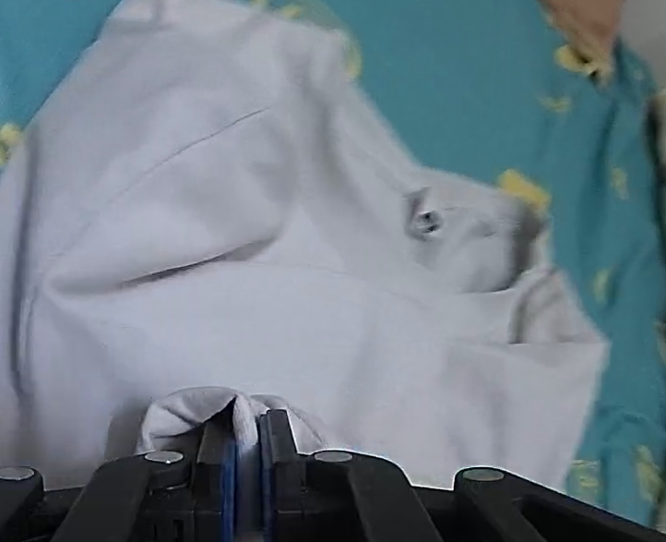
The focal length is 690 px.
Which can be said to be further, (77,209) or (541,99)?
(541,99)

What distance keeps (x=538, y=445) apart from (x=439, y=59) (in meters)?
0.282

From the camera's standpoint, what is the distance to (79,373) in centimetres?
15.7

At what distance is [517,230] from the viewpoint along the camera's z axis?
38.8 centimetres

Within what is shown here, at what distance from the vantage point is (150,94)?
0.646 feet

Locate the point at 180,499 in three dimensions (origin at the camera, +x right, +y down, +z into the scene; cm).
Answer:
(-2.3, 3.6, 10.3)

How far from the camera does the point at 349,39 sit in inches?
15.46

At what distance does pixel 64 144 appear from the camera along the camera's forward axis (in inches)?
7.22

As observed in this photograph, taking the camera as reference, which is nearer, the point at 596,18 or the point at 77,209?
the point at 77,209

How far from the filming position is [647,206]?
761mm

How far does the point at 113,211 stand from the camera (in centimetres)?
17.2

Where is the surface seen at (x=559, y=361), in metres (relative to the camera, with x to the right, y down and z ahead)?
(0.111, 0.044, 0.325)

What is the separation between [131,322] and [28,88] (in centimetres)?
11.1

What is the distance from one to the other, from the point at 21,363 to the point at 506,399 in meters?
0.208

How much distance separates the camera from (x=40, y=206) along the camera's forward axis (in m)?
0.169

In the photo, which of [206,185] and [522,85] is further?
[522,85]

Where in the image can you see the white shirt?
[242, 246]

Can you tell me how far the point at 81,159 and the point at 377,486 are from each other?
126 mm
